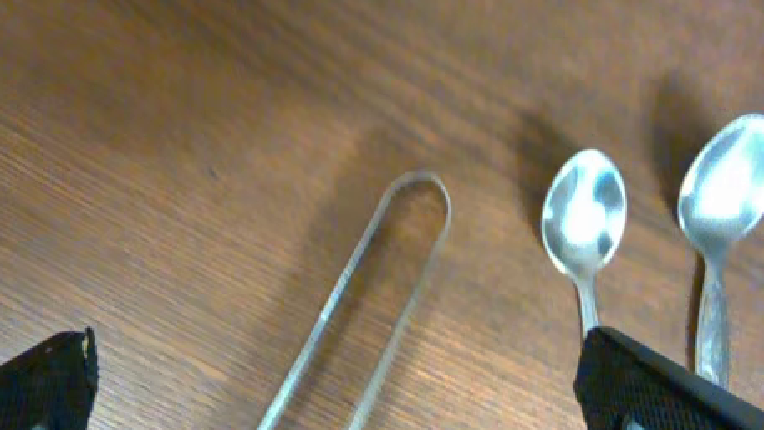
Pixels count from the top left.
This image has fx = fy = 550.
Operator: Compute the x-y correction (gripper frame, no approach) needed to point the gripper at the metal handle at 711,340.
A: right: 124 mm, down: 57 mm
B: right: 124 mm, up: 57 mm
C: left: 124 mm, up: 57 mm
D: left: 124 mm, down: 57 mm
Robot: A
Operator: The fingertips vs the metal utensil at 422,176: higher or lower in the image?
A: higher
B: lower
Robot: B
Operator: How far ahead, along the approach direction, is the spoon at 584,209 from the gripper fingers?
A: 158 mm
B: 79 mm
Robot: B
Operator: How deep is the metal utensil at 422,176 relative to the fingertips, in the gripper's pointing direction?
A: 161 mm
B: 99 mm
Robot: B
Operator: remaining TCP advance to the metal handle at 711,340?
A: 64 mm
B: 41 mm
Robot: A
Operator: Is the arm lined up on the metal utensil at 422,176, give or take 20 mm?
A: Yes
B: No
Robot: B
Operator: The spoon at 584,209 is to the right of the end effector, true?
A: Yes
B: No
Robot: A
